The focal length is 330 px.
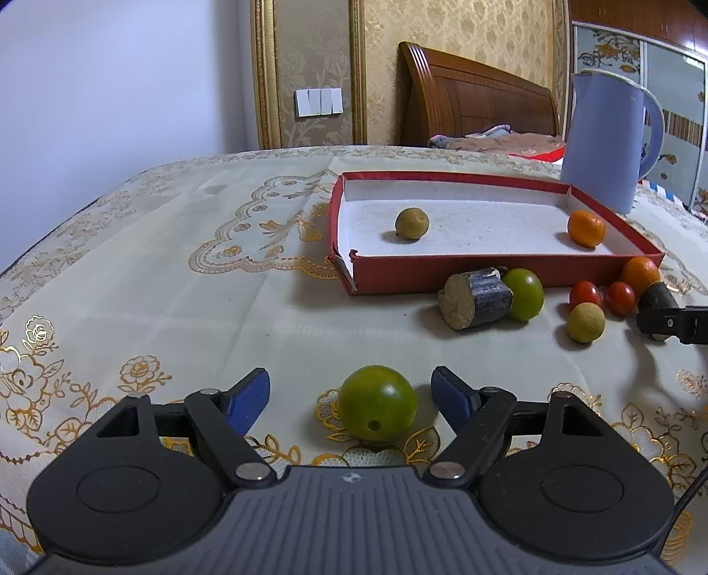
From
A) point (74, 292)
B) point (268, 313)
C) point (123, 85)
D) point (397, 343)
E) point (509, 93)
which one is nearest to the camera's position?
point (397, 343)

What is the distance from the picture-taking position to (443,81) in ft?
3.805

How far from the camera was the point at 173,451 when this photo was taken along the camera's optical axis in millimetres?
60

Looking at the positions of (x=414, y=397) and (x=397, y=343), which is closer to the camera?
(x=414, y=397)

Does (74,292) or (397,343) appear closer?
(397,343)

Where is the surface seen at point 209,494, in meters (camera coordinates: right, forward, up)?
(-0.026, 0.050, -0.038)

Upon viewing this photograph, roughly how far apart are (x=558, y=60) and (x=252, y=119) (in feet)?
8.940

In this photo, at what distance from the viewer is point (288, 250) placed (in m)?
0.277

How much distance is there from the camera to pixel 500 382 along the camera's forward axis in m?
0.162

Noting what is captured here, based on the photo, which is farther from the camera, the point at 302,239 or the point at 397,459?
the point at 302,239

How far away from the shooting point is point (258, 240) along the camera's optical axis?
0.992 ft

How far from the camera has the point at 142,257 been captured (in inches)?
11.20

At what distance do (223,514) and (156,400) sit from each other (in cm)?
12.9

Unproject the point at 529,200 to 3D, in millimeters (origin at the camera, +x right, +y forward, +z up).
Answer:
(234, 375, 123)

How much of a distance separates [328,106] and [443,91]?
564 mm

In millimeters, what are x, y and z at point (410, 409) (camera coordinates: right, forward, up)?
(25, 133, -49)

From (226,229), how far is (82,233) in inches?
10.26

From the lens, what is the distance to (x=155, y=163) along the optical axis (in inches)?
30.31

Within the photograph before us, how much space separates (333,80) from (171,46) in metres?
0.532

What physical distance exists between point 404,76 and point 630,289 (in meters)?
1.289

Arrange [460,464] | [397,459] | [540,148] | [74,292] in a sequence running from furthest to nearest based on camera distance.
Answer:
[540,148], [74,292], [397,459], [460,464]

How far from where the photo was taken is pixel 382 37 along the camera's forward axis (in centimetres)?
98.3

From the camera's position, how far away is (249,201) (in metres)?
0.396
